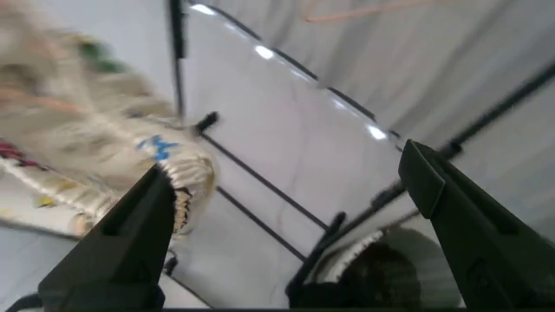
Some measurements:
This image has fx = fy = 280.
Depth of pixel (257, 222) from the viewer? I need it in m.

1.110

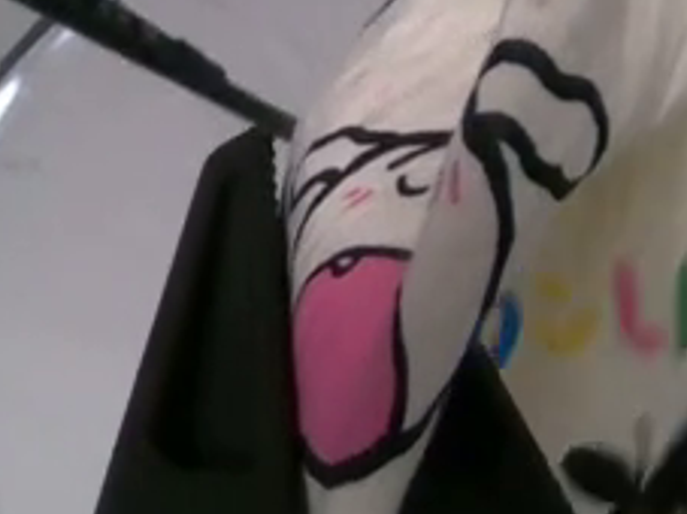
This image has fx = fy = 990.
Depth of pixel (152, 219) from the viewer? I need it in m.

1.483

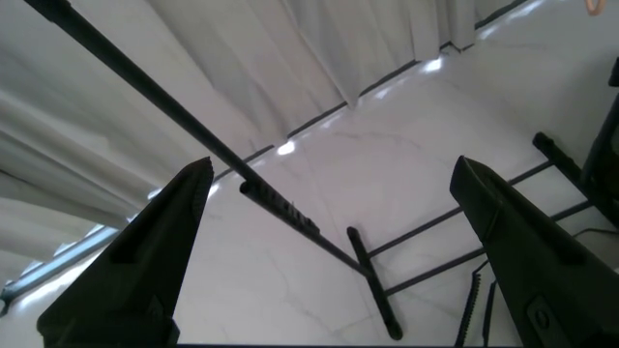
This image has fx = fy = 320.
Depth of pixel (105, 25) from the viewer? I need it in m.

0.964

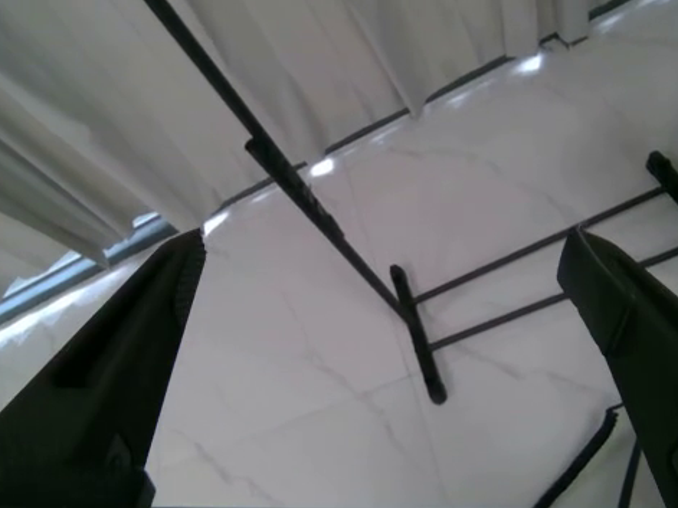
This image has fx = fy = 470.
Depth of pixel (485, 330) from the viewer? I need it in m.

1.150

